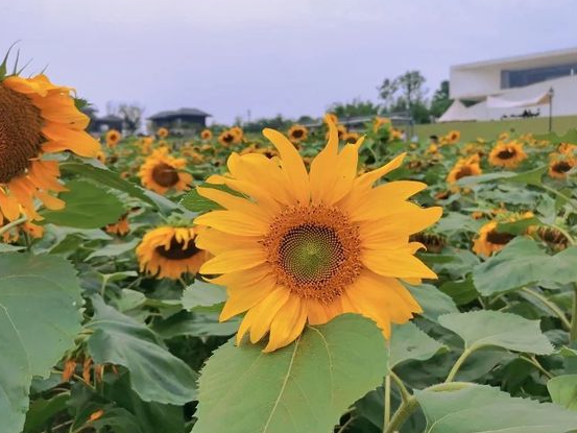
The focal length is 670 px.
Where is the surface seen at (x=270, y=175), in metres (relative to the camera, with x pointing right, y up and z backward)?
(-0.02, 0.05, -0.87)

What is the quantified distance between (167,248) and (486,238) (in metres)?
1.24

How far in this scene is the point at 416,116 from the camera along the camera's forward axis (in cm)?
5081

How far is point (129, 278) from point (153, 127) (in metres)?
34.1

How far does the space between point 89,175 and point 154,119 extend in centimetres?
4313

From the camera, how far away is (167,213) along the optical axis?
57.3 inches

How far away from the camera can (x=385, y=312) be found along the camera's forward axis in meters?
0.87

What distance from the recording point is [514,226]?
2.06 meters

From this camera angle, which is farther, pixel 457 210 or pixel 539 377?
pixel 457 210

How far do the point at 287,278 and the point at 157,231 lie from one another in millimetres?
1546

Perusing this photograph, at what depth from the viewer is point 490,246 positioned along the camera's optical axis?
8.70 ft

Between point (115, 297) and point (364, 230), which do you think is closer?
point (364, 230)

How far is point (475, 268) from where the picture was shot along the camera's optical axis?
1816 millimetres

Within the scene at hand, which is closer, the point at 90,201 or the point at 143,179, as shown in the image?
the point at 90,201

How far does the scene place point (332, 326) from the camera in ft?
2.72

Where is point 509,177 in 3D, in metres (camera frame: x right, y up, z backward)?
(0.72, 0.13, -2.18)

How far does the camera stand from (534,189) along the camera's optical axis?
416 centimetres

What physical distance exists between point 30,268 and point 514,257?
1.23 meters

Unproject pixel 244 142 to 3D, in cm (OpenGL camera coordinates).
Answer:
(-46, 78, -699)

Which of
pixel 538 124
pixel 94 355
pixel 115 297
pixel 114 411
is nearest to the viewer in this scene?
pixel 94 355

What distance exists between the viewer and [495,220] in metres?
2.61

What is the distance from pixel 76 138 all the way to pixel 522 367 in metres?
1.10

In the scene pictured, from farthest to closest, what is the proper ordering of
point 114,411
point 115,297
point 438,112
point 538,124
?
point 438,112 → point 538,124 → point 115,297 → point 114,411
